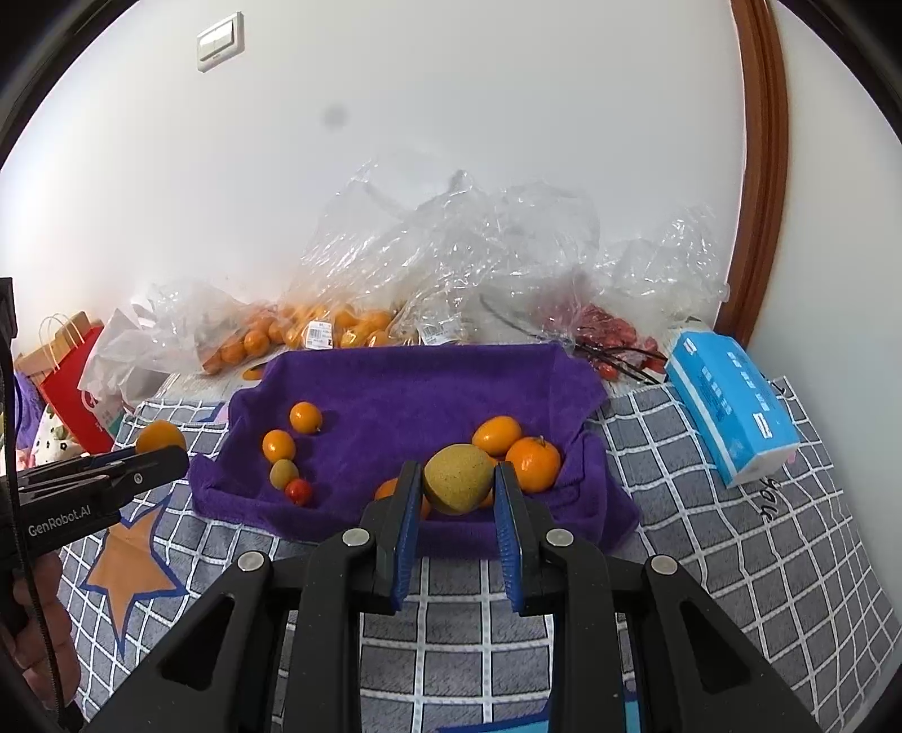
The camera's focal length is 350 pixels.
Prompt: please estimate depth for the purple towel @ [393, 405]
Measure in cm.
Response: 35.4cm.

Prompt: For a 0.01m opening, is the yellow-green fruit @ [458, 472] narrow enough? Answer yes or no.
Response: No.

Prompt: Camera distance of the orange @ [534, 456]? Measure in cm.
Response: 24.9cm.

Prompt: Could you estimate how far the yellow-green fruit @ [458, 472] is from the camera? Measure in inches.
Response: 4.3in.

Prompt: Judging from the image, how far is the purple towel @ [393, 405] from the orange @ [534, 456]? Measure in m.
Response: 0.164m.

